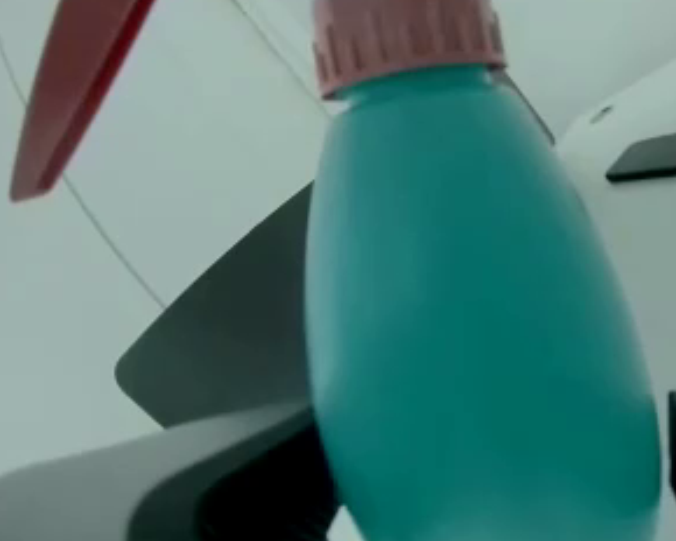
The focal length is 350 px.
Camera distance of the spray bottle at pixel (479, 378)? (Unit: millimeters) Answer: 60
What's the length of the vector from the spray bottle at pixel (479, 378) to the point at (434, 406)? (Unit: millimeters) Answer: 10
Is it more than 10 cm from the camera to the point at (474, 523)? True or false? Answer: False
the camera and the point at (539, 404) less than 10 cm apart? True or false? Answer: True
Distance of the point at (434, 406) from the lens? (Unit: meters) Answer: 0.065
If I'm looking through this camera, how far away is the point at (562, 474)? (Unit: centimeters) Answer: 5.6
